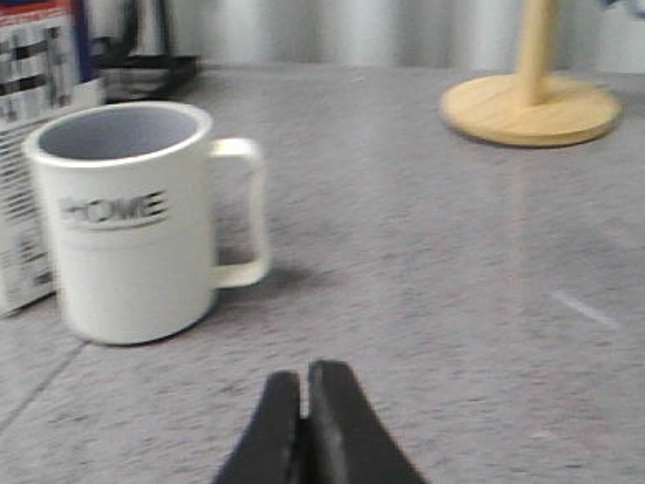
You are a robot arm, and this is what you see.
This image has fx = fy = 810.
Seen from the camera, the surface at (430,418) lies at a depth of 0.341 m.
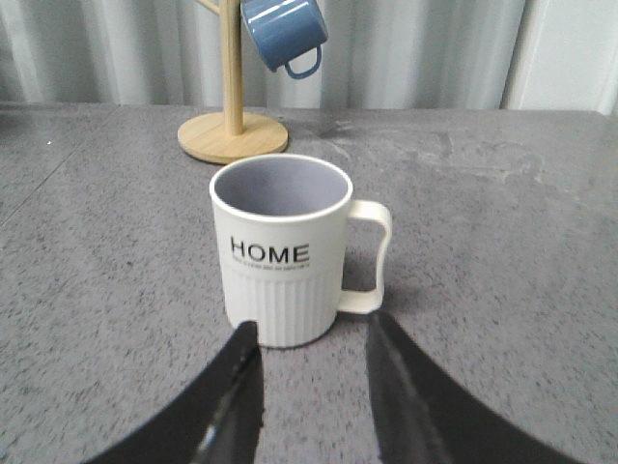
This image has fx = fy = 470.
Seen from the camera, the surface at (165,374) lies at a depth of 0.280 m.
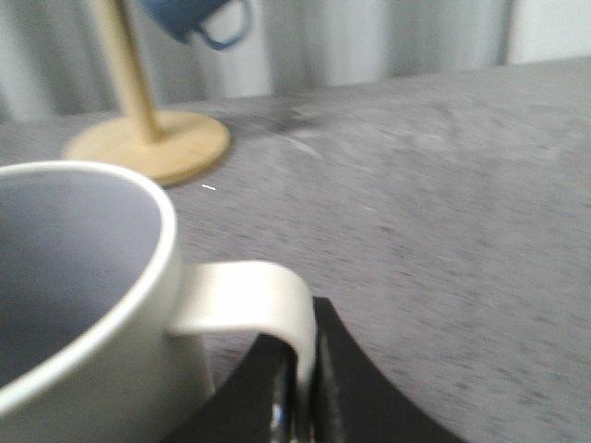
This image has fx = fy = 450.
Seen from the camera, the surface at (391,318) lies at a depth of 0.209 m.
